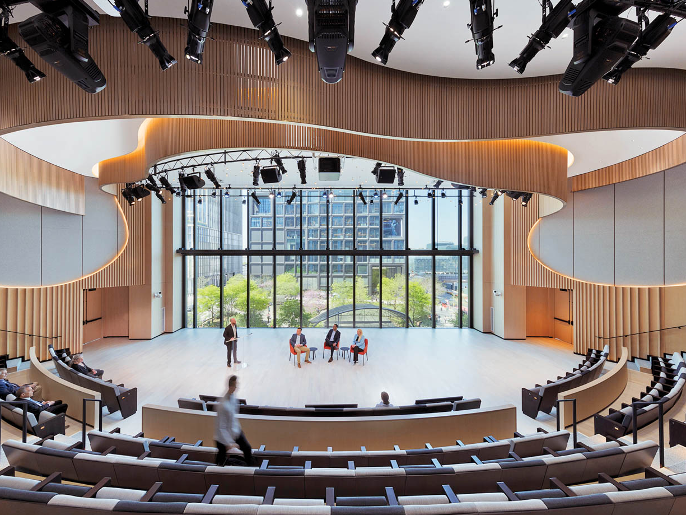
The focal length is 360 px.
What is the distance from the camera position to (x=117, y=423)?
5.94 m

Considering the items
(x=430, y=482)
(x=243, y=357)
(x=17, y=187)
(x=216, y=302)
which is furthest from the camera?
(x=216, y=302)

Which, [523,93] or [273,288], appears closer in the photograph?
[523,93]

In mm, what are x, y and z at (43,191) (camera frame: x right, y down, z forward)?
(-7326, -1607, 8450)

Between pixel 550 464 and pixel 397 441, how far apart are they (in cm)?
190

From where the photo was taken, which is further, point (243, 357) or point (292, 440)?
point (243, 357)

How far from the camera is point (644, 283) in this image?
32.9 feet

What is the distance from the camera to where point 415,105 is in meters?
4.99

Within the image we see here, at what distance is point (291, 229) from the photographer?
14.4 meters

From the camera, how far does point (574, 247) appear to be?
11.4 meters

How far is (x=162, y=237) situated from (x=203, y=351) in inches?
194

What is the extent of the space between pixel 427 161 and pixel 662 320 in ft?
27.1

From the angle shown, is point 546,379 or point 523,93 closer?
point 523,93

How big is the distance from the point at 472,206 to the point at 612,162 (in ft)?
18.0

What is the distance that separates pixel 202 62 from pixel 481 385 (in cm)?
789

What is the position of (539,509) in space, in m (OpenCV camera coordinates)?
(1.36, 1.75, 2.56)

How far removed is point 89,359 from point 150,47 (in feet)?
31.6

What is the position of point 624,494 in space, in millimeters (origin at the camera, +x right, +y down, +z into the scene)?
(2007, 1689, 2653)

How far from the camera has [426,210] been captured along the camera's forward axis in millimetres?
14534

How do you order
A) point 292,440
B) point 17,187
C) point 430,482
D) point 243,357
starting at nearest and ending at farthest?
point 430,482 → point 292,440 → point 17,187 → point 243,357

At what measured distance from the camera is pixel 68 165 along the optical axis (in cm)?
896

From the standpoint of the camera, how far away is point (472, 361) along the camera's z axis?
9885 mm

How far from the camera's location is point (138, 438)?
421cm
